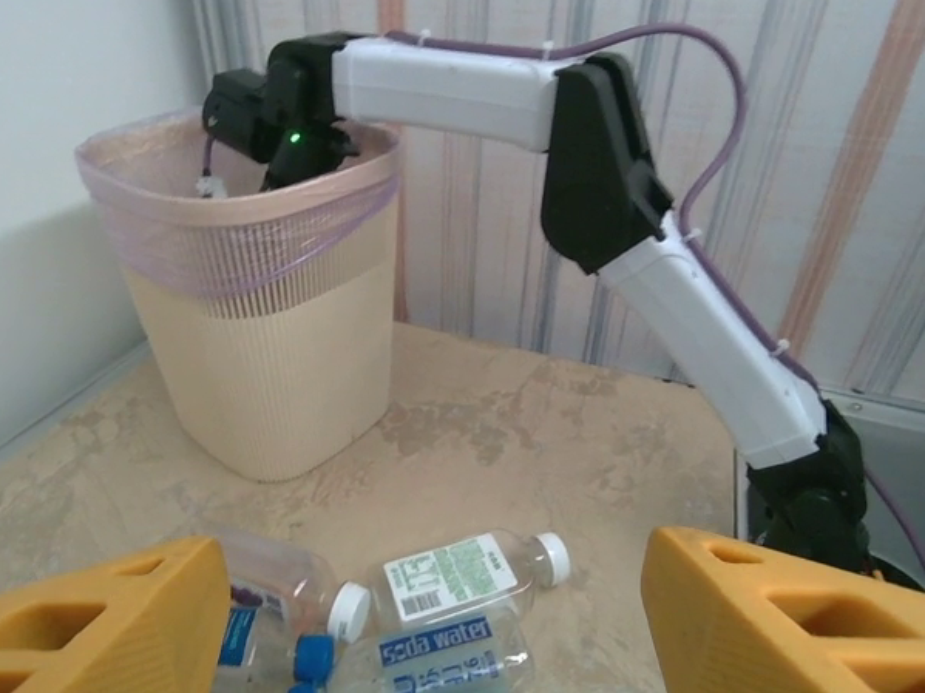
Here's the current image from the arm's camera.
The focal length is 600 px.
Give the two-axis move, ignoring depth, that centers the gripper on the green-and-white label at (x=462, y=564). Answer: 0.027 meters right, 0.295 meters down.
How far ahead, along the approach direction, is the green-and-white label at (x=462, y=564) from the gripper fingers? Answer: 0.277 meters.
